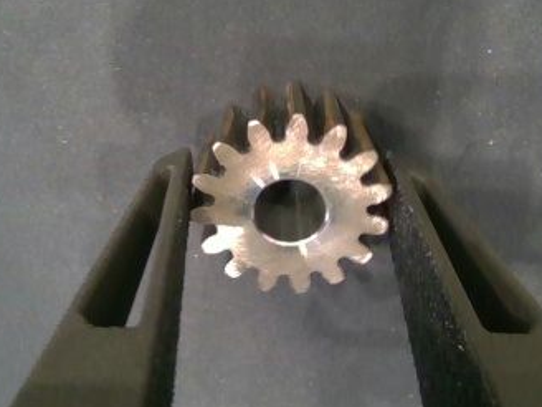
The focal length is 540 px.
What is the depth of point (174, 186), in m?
0.11
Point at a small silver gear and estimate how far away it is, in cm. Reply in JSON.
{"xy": [253, 169], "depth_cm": 11.1}
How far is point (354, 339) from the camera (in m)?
0.16
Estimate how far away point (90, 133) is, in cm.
13.7
